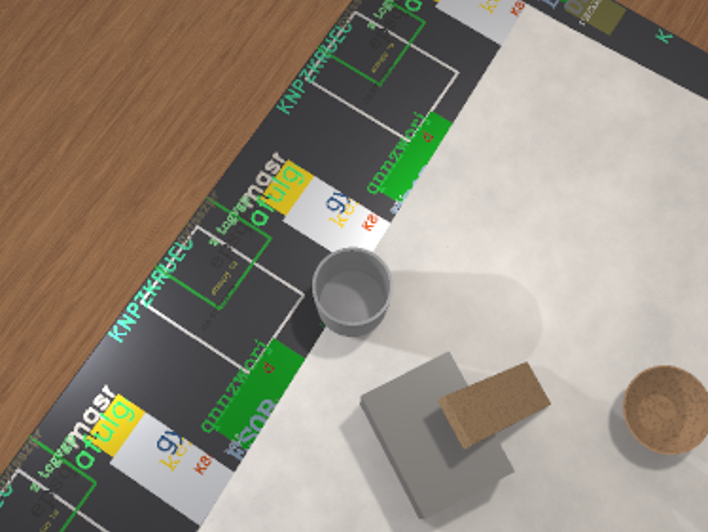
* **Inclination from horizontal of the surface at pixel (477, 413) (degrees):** 42
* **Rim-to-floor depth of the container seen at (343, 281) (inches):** 2.3
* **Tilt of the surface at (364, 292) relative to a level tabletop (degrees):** 0
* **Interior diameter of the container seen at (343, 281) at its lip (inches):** 2.7
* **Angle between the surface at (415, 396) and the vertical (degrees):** 90
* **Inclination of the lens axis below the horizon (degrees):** 73
